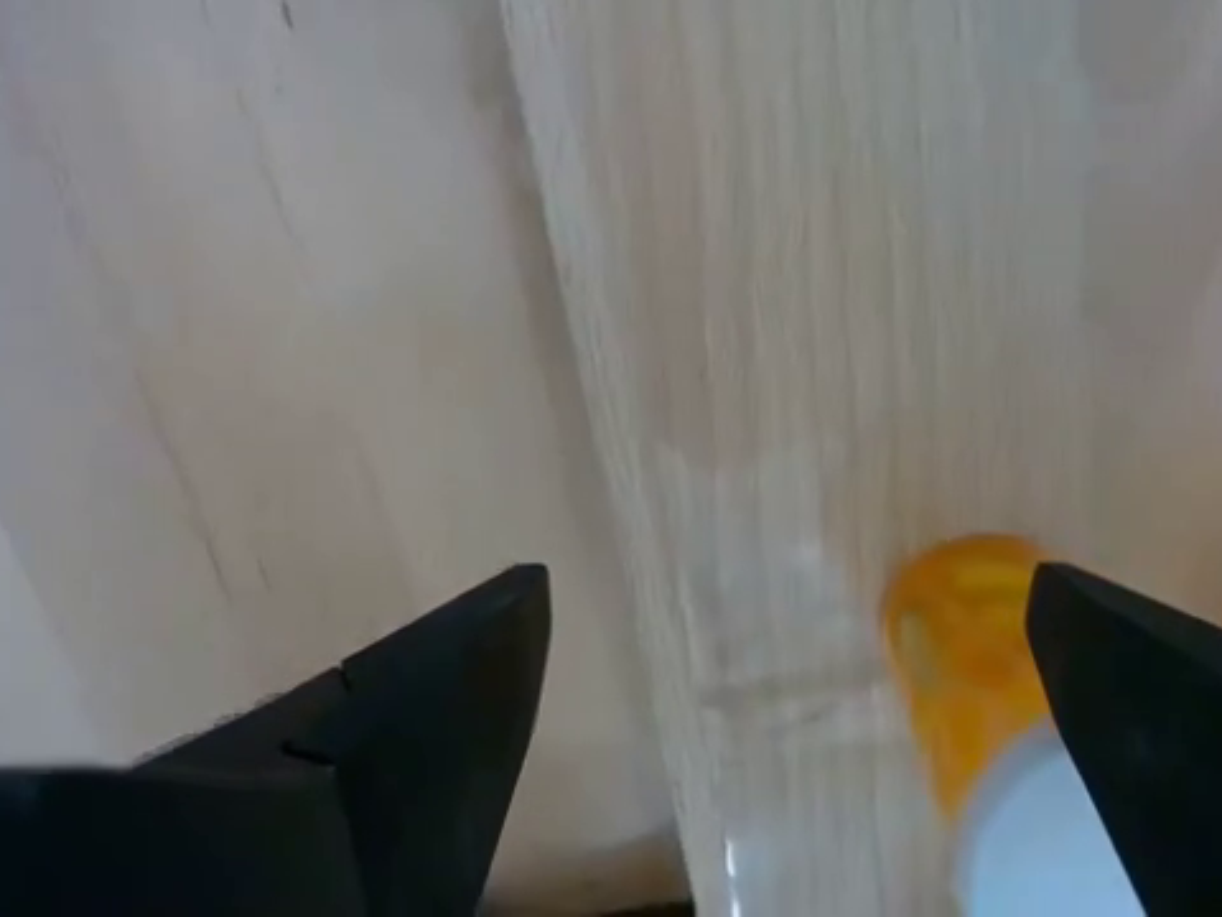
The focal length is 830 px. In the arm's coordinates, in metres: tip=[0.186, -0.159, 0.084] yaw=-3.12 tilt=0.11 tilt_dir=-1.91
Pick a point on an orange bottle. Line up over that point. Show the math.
Orange bottle: at (973, 668)
Going straight down, the gripper lands at: (753, 498)
Gap right in the picture ~ 0.036 m
Gap up in the picture ~ -0.024 m
Picture right, in the arm's axes = (cos(yaw), sin(yaw)) = (cos(-3.12), sin(-3.12)) = (-1.000, -0.022)
Picture up, in the arm's axes = (-sin(yaw), cos(yaw)) = (0.022, -1.000)
Move = gap right * picture right + gap up * picture up = 0.036 * (-1.000, -0.022) + (-0.024) * (0.022, -1.000) = (-0.037, 0.023) m
Goal = tip + move = (0.186, -0.159) + (-0.037, 0.023) = (0.149, -0.136) m
Length of the move = sqrt((-0.037)**2 + 0.023**2) = 0.044 m
Lined up already (within 0.02 m)? 0.044 >= 0.02, so no
